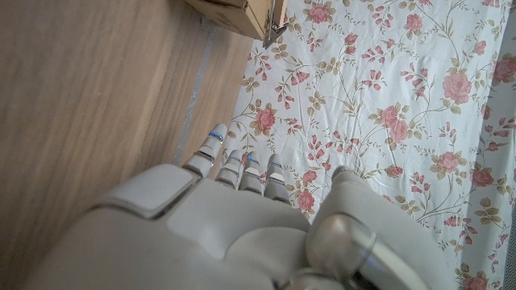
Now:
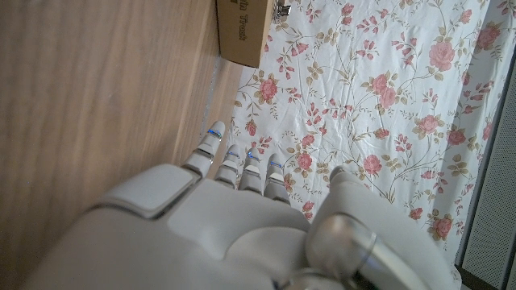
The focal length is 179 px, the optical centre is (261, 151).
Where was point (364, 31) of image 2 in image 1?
[370, 60]
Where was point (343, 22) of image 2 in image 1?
[347, 52]
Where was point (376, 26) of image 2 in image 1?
[382, 55]
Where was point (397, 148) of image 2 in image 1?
[413, 189]
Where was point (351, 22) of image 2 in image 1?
[355, 52]
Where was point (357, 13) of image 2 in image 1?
[361, 42]
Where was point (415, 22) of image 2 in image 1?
[425, 52]
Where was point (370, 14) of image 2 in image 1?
[375, 43]
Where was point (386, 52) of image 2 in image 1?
[395, 83]
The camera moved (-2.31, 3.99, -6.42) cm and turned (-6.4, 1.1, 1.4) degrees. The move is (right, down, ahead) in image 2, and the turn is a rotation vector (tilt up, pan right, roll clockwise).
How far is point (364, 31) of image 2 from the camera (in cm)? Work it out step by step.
Same point in image 1: (370, 60)
Lens distortion: small, but non-square pixels can throw off triangulation
Depth by eye ≈ 56.8 cm
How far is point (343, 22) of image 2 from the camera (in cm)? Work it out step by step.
Same point in image 1: (347, 52)
Lens distortion: small, but non-square pixels can throw off triangulation
Depth by eye ≈ 56.5 cm
